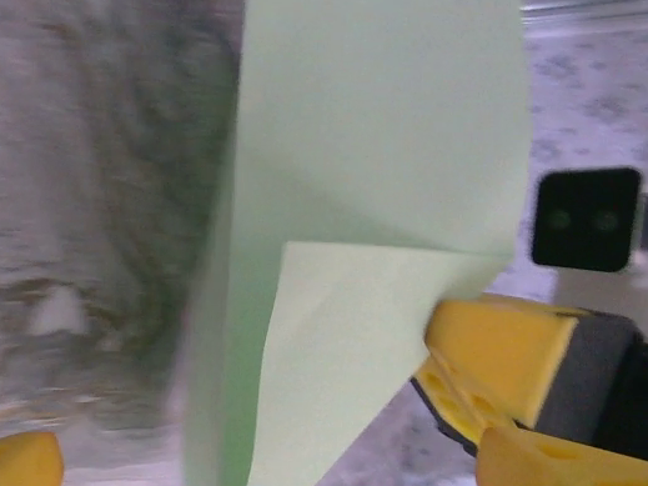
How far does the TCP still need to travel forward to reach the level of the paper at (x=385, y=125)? 83 mm
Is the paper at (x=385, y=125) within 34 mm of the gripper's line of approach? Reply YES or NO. NO
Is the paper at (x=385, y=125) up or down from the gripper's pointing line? up
